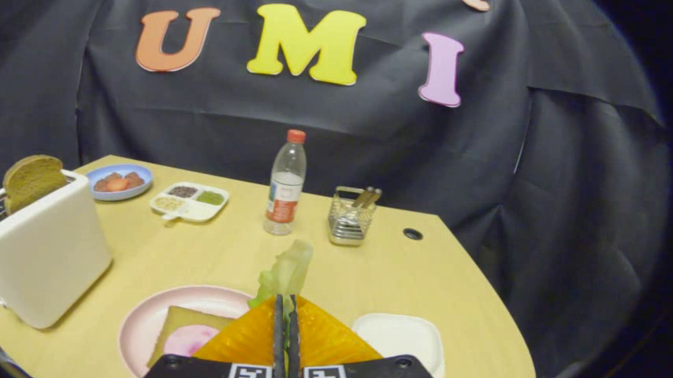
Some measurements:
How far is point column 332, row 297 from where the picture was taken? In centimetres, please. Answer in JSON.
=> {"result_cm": 36.3}
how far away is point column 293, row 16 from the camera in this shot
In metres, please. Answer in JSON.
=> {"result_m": 0.646}
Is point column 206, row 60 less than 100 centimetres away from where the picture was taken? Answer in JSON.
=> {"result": true}
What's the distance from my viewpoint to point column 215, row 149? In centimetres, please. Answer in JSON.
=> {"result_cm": 77.5}
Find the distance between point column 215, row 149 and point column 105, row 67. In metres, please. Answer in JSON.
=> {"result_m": 0.648}
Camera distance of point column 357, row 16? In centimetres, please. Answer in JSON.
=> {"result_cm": 66.4}
